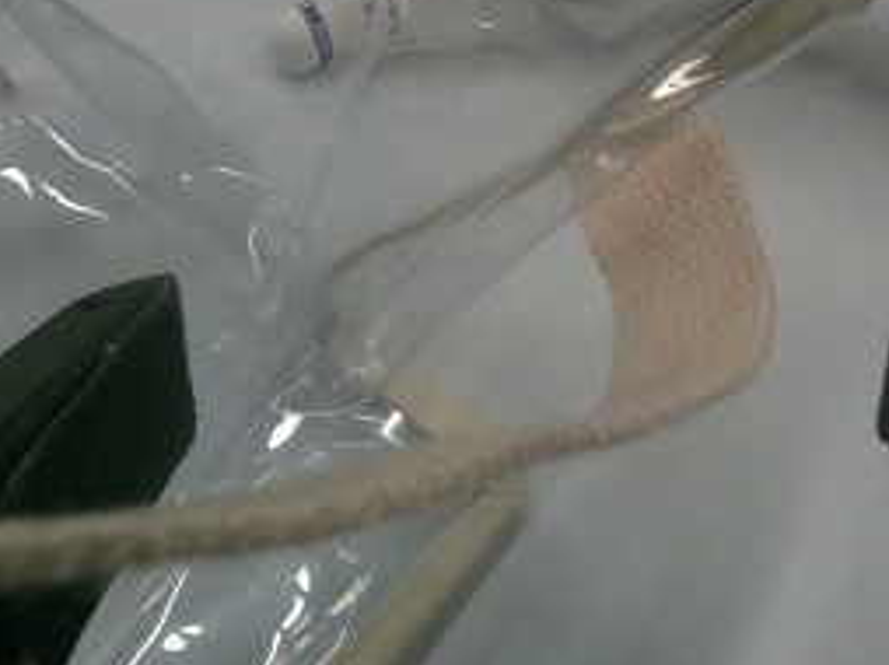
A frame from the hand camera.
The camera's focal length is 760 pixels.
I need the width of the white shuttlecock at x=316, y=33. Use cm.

2.6 cm.

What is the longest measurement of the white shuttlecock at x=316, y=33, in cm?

4.6 cm.

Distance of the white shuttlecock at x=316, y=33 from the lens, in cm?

30.3 cm.

